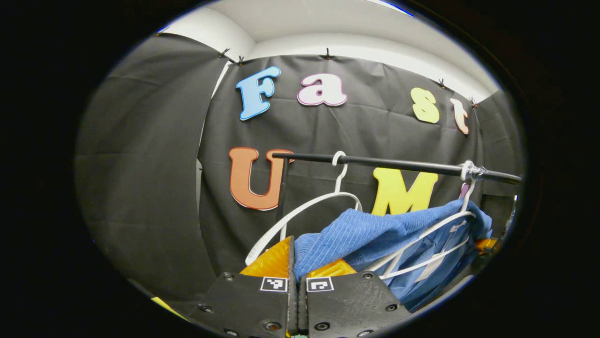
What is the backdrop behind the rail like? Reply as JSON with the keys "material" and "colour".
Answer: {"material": "fabric", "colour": "black"}
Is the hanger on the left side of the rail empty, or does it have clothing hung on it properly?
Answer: Empty, nothing hung on it
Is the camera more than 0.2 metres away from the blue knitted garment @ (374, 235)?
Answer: no
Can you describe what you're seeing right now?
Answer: My gripper is in front of a clothes rail with white hangers and a blue garment, with colourful letters on a dark curtain behind it.
